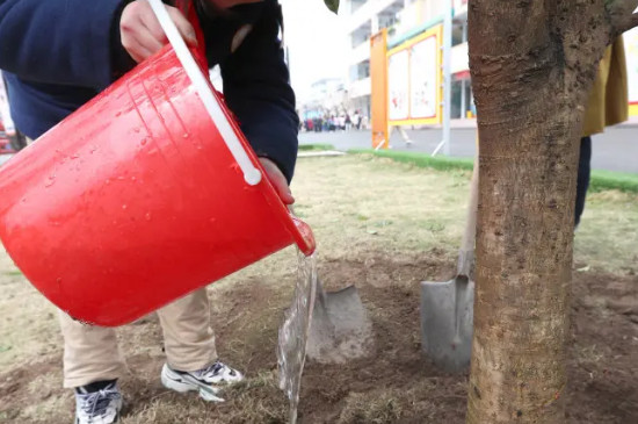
what depth is the surface at (171, 230) at
Roughly 1.21 m.
what depth is the khaki pants at
Roughly 1.80 m.
what depth is the gray sneaker located at (202, 380) at
Roughly 1.93 m.
what depth is the shovel blade located at (448, 322) at
Roughly 1.94 m.
what depth is the surface at (494, 143) at
Roughly 1.22 m.
